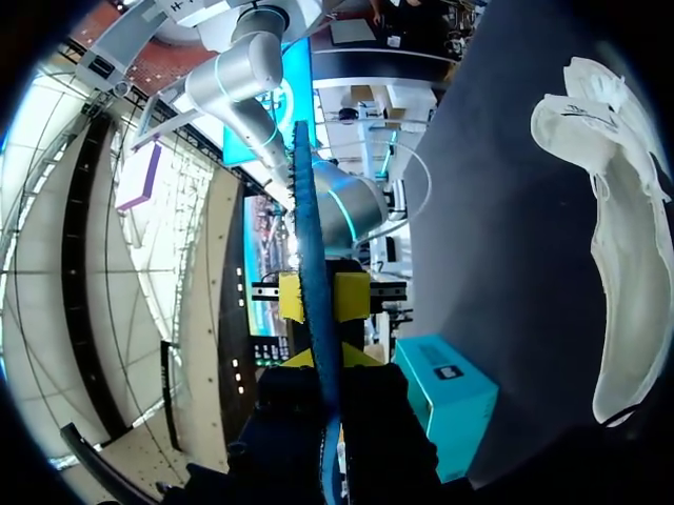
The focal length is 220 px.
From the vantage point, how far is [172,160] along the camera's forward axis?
11.915 ft

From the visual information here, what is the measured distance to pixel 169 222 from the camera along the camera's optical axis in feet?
13.83

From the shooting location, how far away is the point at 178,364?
4.15m

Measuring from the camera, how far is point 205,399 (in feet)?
14.59

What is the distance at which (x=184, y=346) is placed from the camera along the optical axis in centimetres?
441.6

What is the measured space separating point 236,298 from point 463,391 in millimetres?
6585

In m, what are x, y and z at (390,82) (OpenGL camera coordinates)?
(0.471, 1.499, -1.425)

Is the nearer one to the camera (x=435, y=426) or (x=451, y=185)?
(x=435, y=426)

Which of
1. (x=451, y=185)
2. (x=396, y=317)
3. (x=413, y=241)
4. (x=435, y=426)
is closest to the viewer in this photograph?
(x=435, y=426)

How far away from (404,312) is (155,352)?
221.47 inches

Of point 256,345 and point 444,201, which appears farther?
point 256,345

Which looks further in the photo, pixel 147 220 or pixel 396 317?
pixel 147 220

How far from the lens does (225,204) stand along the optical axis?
5.80m

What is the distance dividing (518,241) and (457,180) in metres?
0.24

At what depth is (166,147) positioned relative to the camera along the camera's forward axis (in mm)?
3242

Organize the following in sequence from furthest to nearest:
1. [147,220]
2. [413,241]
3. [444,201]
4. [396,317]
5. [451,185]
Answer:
[147,220] → [396,317] → [413,241] → [444,201] → [451,185]

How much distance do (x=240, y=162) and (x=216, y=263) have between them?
5.06m

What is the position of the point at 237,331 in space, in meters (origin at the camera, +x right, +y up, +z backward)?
(-2.872, -2.185, -5.878)

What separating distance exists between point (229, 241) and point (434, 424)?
6.58 metres

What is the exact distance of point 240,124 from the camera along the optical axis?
1.211 feet

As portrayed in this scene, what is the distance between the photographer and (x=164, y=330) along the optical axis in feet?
13.48

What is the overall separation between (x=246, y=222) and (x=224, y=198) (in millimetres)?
1055

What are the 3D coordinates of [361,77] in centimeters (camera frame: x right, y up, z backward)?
(22.1, 148.9, -138.2)
